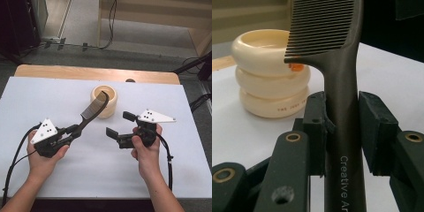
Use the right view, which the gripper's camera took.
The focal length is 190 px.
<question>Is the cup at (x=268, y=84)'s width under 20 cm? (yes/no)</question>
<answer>Yes</answer>
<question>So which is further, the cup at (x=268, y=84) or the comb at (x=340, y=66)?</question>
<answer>cup</answer>
